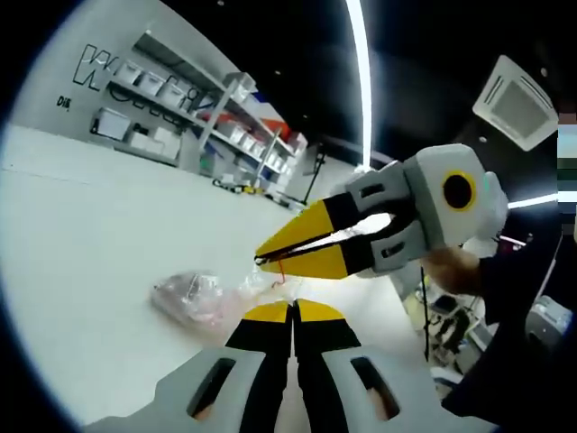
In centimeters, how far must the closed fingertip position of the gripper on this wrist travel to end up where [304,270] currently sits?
2.0

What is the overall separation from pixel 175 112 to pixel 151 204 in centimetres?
188.5

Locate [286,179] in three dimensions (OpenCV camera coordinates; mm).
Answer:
(-158, -939, 4554)

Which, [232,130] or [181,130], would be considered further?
[232,130]

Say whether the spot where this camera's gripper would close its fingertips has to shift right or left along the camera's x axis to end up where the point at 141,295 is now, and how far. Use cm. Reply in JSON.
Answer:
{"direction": "left", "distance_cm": 11.8}

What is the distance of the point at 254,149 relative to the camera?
3.120 m

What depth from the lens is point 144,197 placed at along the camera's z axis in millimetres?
307

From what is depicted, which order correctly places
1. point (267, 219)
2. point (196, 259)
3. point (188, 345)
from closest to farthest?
point (188, 345) → point (196, 259) → point (267, 219)

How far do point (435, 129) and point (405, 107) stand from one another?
2.379 ft

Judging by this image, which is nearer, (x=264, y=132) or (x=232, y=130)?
(x=232, y=130)

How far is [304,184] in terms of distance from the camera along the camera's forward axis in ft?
15.115

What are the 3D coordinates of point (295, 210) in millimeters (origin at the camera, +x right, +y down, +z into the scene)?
(18, -55, 1398)

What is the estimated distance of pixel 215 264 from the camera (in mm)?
225

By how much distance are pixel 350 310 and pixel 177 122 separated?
99.78 inches

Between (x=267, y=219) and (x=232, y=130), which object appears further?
(x=232, y=130)

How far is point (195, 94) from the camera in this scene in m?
1.926

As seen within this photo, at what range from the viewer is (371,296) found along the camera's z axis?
1.163 ft

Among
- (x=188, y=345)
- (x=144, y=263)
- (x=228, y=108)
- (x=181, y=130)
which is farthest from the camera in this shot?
(x=228, y=108)

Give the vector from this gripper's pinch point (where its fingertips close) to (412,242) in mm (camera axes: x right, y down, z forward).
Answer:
(104, -30, 16)

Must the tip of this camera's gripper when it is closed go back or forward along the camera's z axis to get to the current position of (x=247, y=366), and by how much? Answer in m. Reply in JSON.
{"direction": "back", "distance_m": 0.075}

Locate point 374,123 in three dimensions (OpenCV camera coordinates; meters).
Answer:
(1.628, -1.891, 3.240)

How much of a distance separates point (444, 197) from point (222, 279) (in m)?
0.233

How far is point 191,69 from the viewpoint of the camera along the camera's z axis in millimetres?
1447

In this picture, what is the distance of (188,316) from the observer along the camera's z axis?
12.1cm

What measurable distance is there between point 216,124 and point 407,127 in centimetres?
330.4

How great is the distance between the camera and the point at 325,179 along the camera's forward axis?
5052 mm

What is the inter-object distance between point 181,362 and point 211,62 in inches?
125.91
